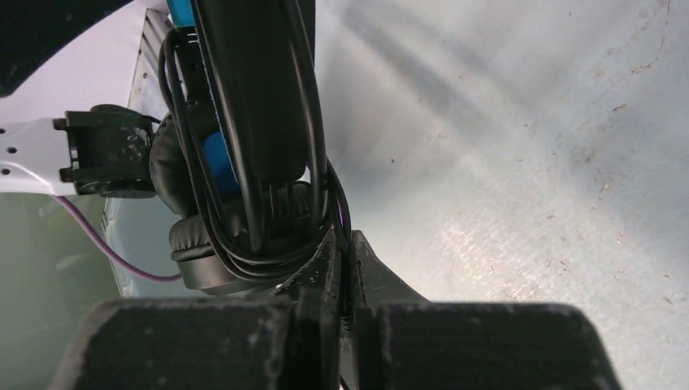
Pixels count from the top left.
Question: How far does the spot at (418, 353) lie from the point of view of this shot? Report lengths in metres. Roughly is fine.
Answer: 0.03 meters

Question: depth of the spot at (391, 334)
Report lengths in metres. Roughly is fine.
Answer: 0.04 meters

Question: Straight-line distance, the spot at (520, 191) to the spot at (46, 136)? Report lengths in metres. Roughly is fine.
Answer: 0.39 meters

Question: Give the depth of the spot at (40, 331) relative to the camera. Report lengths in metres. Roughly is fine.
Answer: 1.27 meters

